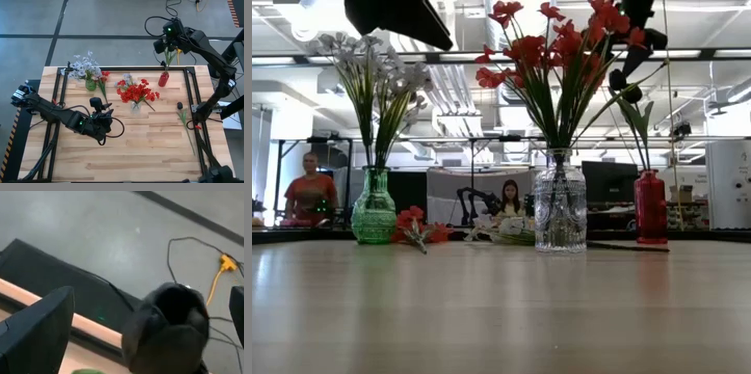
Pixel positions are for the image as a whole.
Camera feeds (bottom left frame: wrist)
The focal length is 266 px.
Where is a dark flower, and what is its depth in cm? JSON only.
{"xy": [167, 329], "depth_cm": 8.9}
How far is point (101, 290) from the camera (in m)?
0.822
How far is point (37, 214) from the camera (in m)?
1.456
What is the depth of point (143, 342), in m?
0.093
